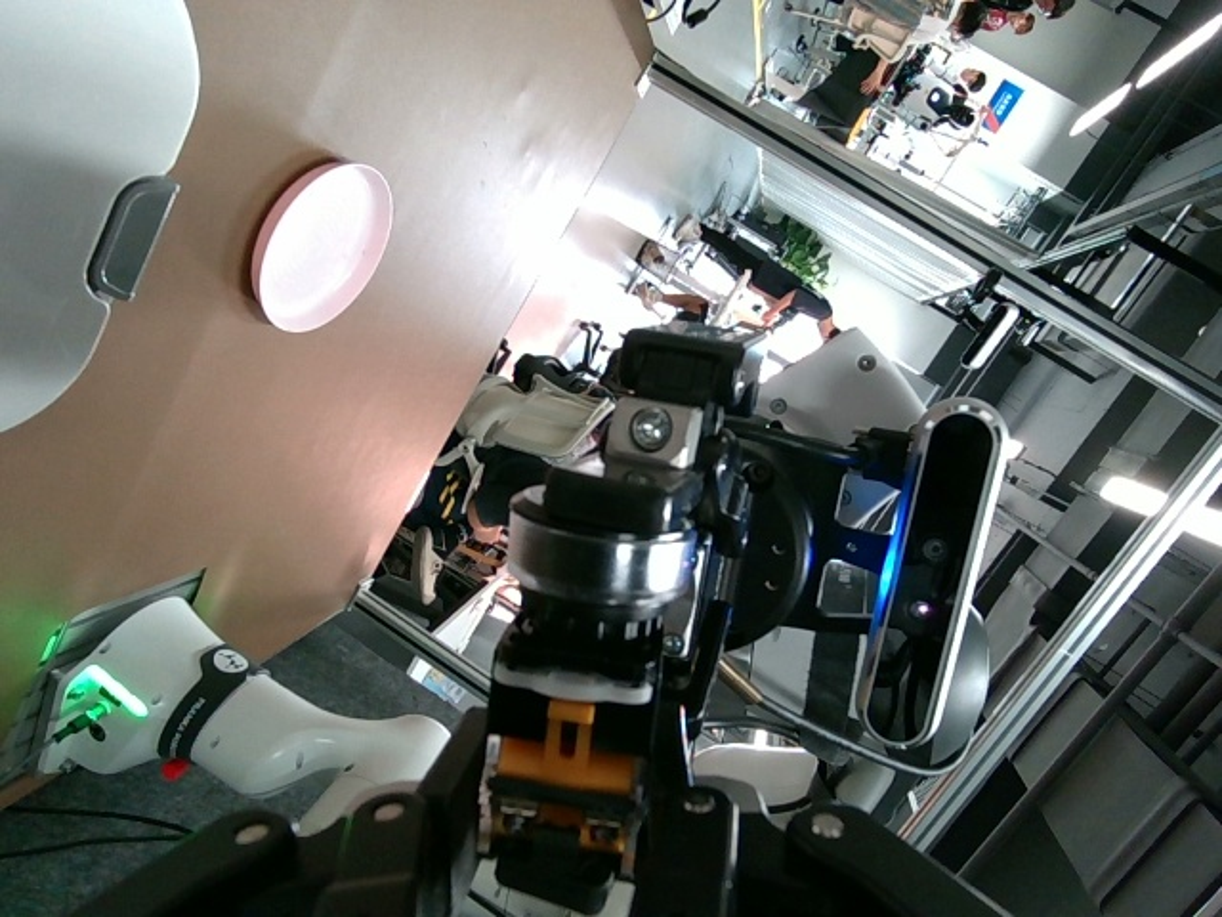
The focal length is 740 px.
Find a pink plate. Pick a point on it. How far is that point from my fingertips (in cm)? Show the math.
Where the fingertips would meet: at (571, 746), depth ~ 16.4 cm
Pink plate: at (325, 237), depth ~ 75.3 cm
Forward = object depth - fingertip depth = 75.3 - 16.4 = 58.9 cm
Right of the fingertips ~ -28.8 cm
Down from the fingertips ~ -29.6 cm
Total distance = sqrt(forward**2 + right**2 + down**2) = sqrt(58.9**2 + (-28.8)**2 + (-29.6)**2) = 71.9 cm
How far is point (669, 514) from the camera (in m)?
0.126
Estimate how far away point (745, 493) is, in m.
0.213
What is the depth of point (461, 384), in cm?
140.5
